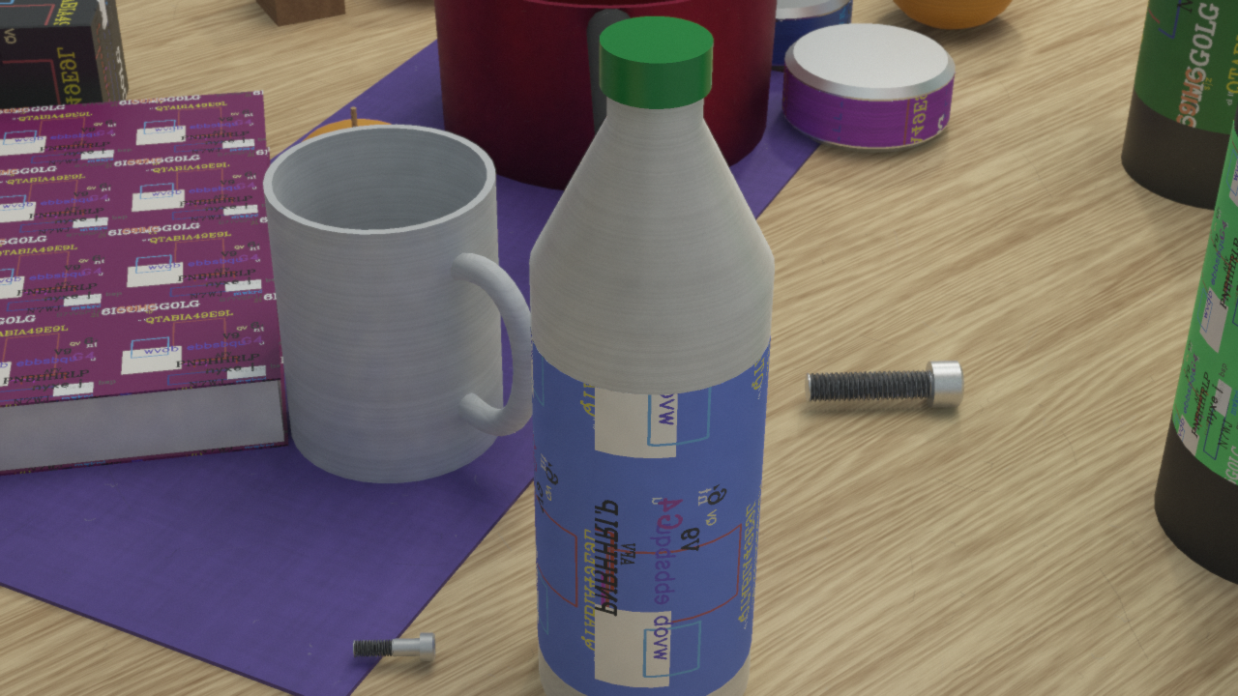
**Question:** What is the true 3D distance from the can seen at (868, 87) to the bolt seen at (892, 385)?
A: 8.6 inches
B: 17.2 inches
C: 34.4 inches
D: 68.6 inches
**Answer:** A: 8.6 inches

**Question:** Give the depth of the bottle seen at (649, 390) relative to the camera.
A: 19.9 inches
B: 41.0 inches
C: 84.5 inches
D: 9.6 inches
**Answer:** A: 19.9 inches

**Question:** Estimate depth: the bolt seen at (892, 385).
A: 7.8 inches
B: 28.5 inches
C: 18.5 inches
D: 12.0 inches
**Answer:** B: 28.5 inches

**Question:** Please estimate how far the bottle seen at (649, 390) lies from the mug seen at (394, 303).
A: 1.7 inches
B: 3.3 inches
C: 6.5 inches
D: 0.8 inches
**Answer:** C: 6.5 inches

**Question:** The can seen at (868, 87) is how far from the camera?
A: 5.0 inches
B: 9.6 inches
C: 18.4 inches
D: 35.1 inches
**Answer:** D: 35.1 inches

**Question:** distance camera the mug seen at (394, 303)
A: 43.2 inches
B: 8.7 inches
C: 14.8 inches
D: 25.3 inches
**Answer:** D: 25.3 inches

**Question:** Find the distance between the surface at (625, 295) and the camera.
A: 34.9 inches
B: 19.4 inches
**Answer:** B: 19.4 inches

